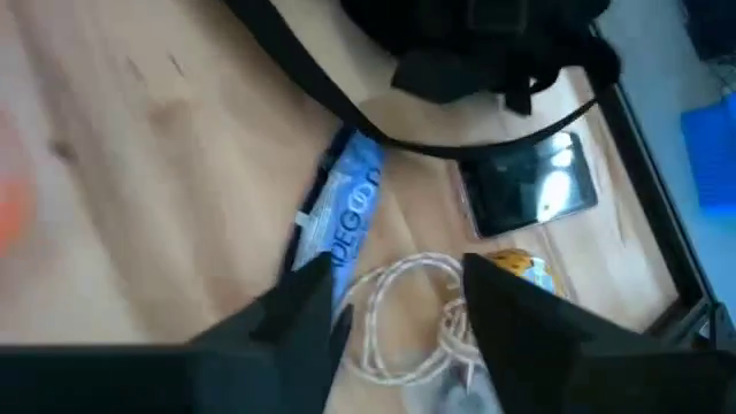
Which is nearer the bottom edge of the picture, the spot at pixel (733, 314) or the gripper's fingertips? The spot at pixel (733, 314).
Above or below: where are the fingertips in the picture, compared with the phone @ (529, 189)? Below.
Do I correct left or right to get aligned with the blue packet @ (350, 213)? Left.
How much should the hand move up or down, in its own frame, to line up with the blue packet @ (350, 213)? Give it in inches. 1.2 in down.
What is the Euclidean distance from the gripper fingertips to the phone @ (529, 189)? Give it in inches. 9.5 in.
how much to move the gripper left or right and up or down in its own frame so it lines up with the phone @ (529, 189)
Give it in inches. 4.9 in right / 1.5 in down.
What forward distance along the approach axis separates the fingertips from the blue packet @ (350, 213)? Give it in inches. 5.0 in.
